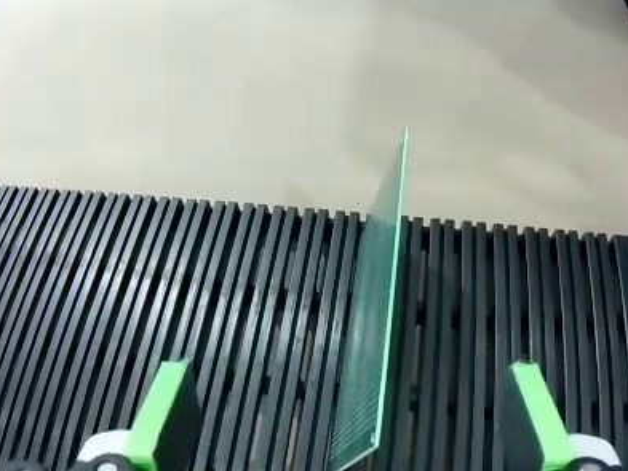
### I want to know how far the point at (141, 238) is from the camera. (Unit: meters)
0.290 m

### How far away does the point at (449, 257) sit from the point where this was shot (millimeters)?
269 mm

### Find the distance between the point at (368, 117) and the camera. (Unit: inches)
13.8 in

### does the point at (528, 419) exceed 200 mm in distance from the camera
no

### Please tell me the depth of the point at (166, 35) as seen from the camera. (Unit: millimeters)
416 mm

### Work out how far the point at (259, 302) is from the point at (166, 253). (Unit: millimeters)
58 mm

